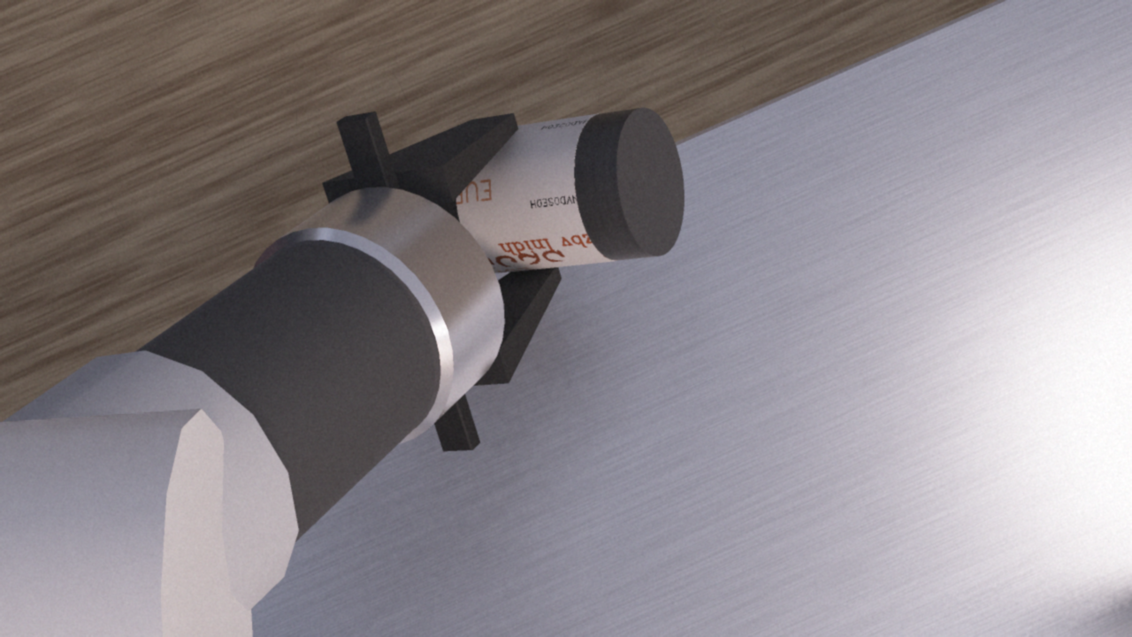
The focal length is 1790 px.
At what distance from the camera does the bottle at pixel 577,193 appear, in centimetres? Answer: roughly 55.6 centimetres
Camera-to-pixel 256,617 range, in centimetres? Answer: roughly 80.6 centimetres
How far back from the lens is pixel 311,410, in centimetres? Answer: roughly 43.9 centimetres
What's the z-distance of pixel 133,421 from the camera, in centimetres? Answer: roughly 37.6 centimetres
What's the depth of pixel 673,126 in this frame, in centimetres? Answer: roughly 157.2 centimetres
